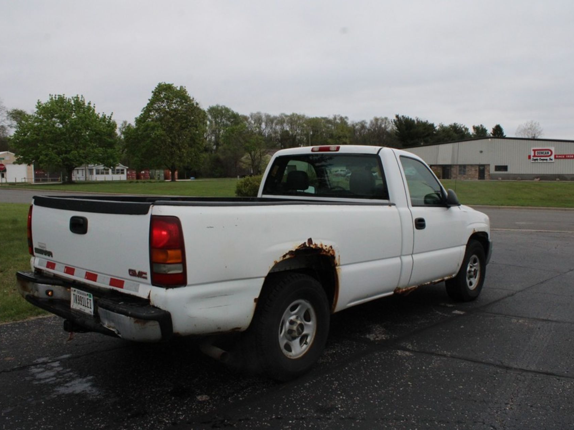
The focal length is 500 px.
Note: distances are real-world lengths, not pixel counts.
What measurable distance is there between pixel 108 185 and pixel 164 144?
13710 millimetres

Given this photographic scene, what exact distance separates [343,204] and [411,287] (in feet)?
4.22

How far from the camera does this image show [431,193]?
552cm

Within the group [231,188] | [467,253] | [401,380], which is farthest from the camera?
[231,188]

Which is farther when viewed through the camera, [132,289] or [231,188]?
[231,188]

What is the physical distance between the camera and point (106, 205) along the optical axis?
3.45 meters

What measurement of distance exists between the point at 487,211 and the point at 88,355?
66.2 ft

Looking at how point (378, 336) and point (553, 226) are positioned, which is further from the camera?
point (553, 226)

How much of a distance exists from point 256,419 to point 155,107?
6354 centimetres

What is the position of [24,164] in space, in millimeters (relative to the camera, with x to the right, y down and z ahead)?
(-34642, -6656, 67139)

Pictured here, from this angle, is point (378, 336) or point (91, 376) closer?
point (91, 376)

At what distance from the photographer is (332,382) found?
3.88m

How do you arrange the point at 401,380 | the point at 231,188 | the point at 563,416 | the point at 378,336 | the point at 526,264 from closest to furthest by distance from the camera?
the point at 563,416 → the point at 401,380 → the point at 378,336 → the point at 526,264 → the point at 231,188

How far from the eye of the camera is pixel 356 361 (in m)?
4.29

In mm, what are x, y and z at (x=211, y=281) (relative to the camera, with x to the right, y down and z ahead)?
(-490, 429, 3259)

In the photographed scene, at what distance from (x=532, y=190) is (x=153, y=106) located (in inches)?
1836

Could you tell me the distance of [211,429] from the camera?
316 centimetres

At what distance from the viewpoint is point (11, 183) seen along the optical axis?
195 feet

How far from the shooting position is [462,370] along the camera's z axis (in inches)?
161

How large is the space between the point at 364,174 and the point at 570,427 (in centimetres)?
285

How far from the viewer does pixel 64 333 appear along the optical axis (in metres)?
5.15

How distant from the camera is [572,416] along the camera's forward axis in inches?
129

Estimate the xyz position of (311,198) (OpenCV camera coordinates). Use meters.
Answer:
(0.27, -0.18, 5.47)
